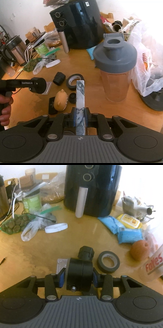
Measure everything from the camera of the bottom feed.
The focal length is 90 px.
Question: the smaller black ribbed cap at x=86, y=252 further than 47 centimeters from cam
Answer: nope

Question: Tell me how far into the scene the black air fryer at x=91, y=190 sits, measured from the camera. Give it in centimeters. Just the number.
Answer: 33.0

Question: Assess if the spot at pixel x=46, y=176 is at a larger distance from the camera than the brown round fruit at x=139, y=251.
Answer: yep

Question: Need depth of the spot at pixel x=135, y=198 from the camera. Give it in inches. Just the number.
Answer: 17.6

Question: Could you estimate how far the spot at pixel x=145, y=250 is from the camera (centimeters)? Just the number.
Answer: 26.6

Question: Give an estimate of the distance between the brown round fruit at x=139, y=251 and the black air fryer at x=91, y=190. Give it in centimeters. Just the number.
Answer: 29.7

